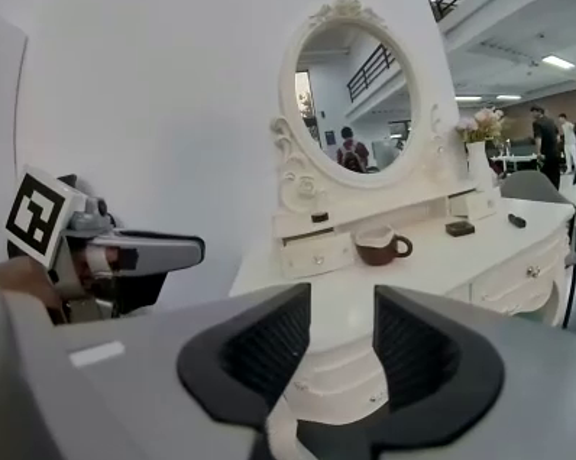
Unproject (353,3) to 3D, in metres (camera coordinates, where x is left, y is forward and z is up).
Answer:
(-0.189, 0.484, 0.784)

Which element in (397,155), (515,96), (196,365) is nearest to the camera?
(196,365)

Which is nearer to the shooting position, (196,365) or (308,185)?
(196,365)

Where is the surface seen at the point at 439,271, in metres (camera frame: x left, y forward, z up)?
(-0.290, 0.370, -0.095)

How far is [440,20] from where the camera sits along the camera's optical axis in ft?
5.227

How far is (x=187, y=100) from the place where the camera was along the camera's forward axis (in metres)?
0.633

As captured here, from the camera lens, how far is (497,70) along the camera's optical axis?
1996 mm

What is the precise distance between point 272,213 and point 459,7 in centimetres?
330.3

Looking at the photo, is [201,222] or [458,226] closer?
[458,226]

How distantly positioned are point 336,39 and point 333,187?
557 mm

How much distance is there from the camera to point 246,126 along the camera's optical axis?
66.2 cm

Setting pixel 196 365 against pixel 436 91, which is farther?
pixel 436 91

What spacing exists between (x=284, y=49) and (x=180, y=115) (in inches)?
16.27

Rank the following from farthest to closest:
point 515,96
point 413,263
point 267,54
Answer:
point 515,96
point 267,54
point 413,263

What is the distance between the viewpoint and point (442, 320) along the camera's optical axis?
0.223 ft

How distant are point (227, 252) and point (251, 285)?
25.4cm

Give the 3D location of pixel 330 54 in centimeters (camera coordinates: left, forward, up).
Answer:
(-12.9, 61.9, 63.2)

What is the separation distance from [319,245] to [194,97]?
613mm

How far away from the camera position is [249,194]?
716 mm

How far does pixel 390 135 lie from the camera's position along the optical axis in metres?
0.717

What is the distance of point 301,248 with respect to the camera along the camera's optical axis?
507mm

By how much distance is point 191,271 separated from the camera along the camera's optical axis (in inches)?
30.68

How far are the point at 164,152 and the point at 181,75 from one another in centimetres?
26.3
